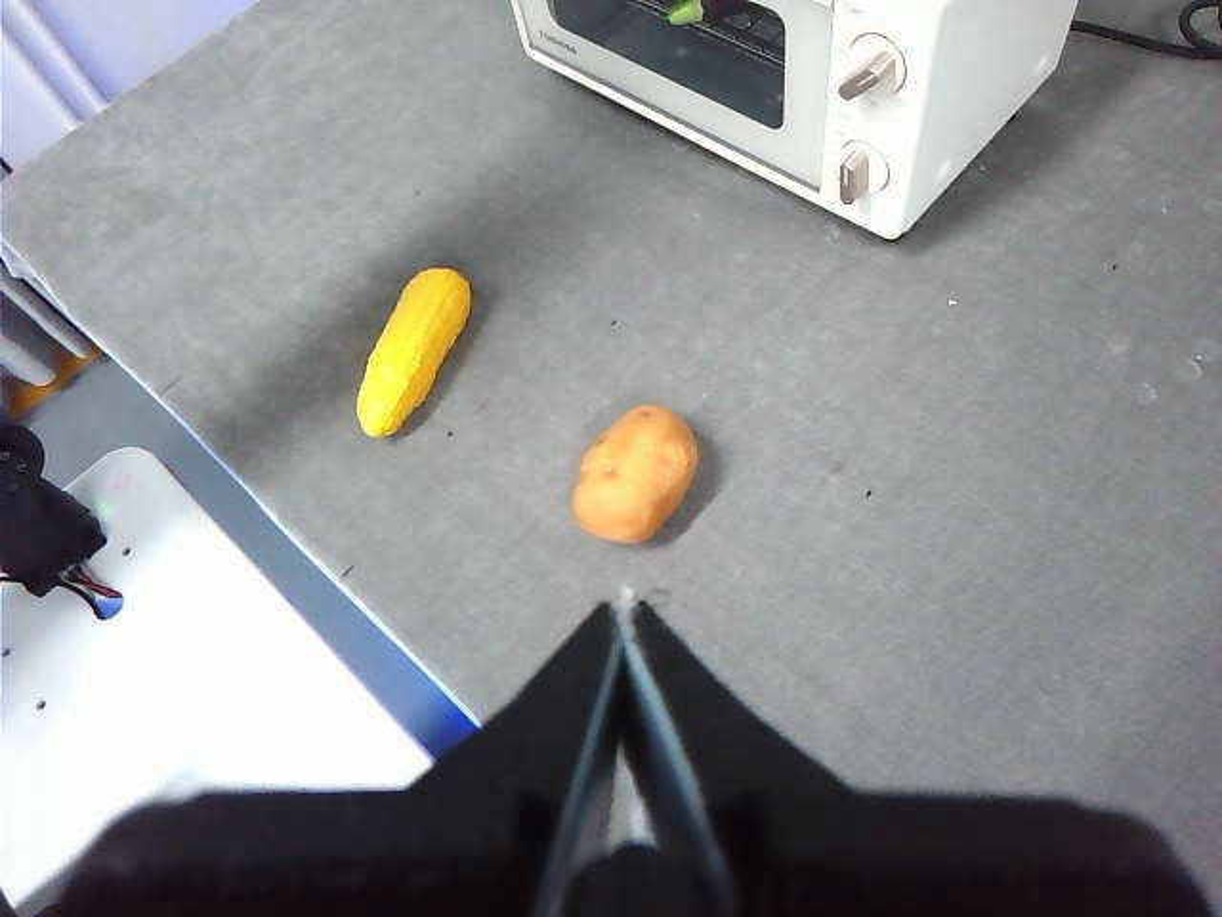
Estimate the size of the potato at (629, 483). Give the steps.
Real size ≈ 8.7 cm
Edge pixels: (603, 537), (667, 409)
Size in pixels = sqrt((667 - 603)^2 + (537 - 409)^2) = 143 px
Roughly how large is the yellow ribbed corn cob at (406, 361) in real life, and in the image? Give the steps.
Real size ≈ 12.8 cm
Edge pixels: (370, 434), (452, 270)
Size in pixels = sqrt((452 - 370)^2 + (434 - 270)^2) = 183 px
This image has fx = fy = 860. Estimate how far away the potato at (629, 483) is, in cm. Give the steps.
Distance from the camera = focal length * real size / size in pixels = 860 * 8.7 / 143 = 52.3 cm
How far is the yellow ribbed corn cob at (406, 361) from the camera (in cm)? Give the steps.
Distance from the camera = focal length * real size / size in pixels = 860 * 12.8 / 183 = 60.2 cm
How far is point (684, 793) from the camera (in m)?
0.082
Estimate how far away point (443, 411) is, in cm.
58.8
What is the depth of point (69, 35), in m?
1.269
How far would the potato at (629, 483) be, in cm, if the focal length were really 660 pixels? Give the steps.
Distance from the camera = focal length * real size / size in pixels = 660 * 8.7 / 143 = 40.2 cm
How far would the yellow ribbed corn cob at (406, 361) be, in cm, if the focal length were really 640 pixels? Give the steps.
Distance from the camera = focal length * real size / size in pixels = 640 * 12.8 / 183 = 44.8 cm
